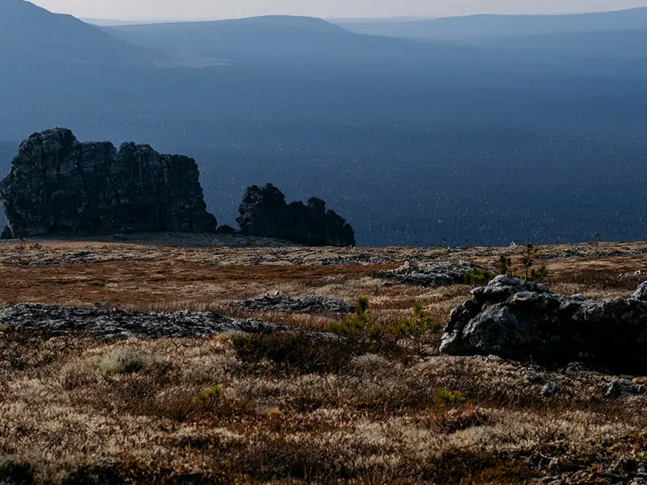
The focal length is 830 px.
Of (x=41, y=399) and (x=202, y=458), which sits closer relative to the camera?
(x=202, y=458)

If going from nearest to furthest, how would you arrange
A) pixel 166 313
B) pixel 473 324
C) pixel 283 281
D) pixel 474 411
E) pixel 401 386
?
pixel 474 411 < pixel 401 386 < pixel 473 324 < pixel 166 313 < pixel 283 281

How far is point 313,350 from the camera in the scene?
2094 cm

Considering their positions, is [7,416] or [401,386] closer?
[7,416]

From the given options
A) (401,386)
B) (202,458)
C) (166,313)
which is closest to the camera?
(202,458)

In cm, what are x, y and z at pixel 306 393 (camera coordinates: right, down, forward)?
(-36, 311, 1718)

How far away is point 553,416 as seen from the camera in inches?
611

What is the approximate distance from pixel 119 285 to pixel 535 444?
5110 centimetres

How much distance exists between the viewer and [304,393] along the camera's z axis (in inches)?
676

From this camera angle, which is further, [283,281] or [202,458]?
[283,281]

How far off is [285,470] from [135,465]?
2140 mm

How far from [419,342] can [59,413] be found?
12.7 metres

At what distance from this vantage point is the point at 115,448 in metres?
11.9

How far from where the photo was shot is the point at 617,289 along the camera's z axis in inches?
1730

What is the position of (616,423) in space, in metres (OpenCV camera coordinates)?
(5.04, 3.14, 14.90)

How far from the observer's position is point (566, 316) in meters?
21.8

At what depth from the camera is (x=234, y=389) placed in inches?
675

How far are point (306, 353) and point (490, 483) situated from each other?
31.2 feet

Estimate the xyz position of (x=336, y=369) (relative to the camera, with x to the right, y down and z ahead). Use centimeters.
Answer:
(29, 302, 1981)

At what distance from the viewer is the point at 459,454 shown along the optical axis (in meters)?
12.8

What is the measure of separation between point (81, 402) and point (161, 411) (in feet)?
5.37

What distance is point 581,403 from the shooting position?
681 inches

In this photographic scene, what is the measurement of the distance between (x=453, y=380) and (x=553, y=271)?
49.2 m
